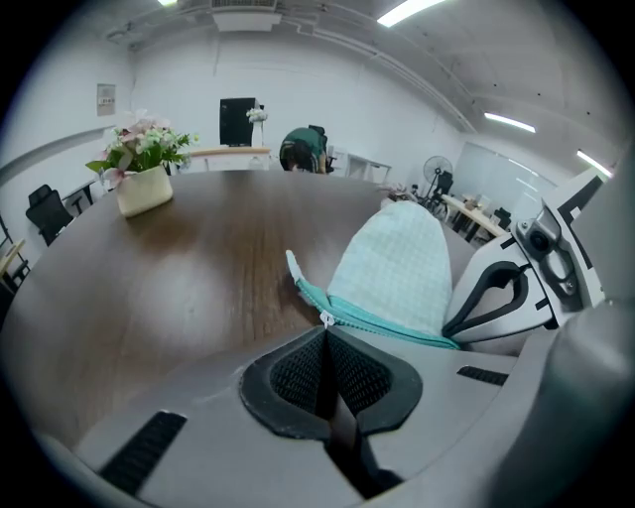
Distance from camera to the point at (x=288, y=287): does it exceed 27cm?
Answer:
No.
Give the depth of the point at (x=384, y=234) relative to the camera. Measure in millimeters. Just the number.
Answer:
174
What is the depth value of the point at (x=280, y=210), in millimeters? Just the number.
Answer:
256
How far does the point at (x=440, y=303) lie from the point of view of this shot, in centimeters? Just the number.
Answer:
13.4
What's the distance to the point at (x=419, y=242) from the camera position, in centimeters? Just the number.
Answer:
16.9
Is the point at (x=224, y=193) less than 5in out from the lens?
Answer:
No.
